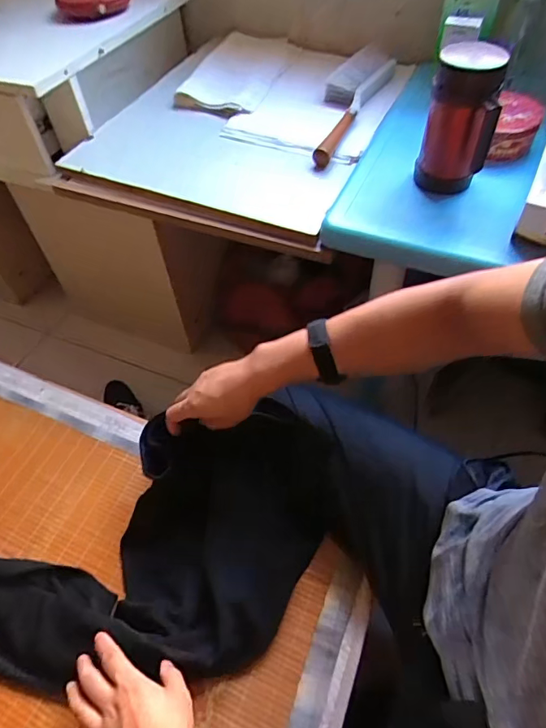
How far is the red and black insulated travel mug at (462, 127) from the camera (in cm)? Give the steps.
Edge pixels: (478, 40), (444, 194)
True size ~ 21.1 cm
Apparent size = sqrt((478 - 444)**2 + (194 - 40)**2) = 158 px
Focal length ~ 480 px
Distance from the camera = focal length * true size / apparent size = 480 * 21.1 / 158 = 64.1 cm
